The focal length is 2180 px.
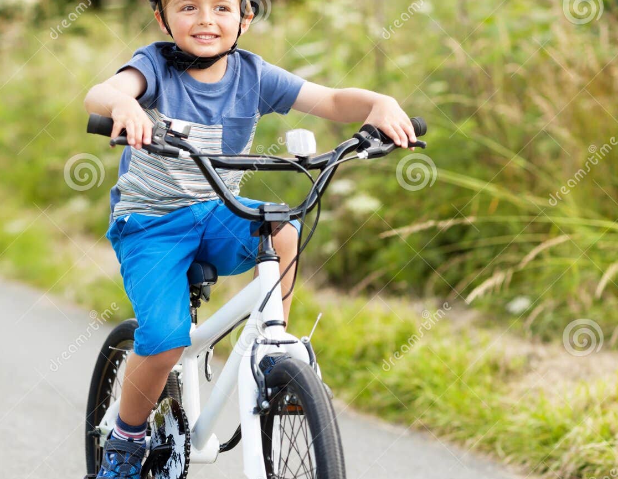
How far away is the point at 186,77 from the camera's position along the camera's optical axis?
20.6 feet

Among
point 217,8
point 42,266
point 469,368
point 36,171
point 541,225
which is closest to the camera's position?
point 217,8

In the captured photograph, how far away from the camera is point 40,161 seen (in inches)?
822

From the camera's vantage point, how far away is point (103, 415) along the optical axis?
300 inches

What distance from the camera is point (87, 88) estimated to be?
21125 mm

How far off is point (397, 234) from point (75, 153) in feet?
22.5

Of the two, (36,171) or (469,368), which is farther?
(36,171)

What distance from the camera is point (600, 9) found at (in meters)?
13.4

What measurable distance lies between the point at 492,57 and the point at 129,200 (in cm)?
732

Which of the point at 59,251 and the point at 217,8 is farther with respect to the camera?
the point at 59,251

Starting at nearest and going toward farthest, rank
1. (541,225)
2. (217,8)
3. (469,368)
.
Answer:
(217,8)
(469,368)
(541,225)

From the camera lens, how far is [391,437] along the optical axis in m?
9.95

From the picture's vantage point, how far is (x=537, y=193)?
12.6 m

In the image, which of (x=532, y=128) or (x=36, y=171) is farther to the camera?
(x=36, y=171)

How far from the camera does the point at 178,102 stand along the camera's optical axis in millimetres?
6186

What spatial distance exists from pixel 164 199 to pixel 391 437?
383 centimetres

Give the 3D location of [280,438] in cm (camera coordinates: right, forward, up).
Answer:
(-7, 555, -51)

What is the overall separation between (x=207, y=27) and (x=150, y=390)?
1143 millimetres

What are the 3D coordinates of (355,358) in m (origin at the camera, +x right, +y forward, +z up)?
(0.25, 11.48, -0.63)

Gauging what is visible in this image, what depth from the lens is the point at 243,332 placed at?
583 centimetres

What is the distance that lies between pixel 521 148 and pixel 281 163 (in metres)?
7.64

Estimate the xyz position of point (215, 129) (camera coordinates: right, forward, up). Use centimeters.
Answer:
(-27, 628, 32)

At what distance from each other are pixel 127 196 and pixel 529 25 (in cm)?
791
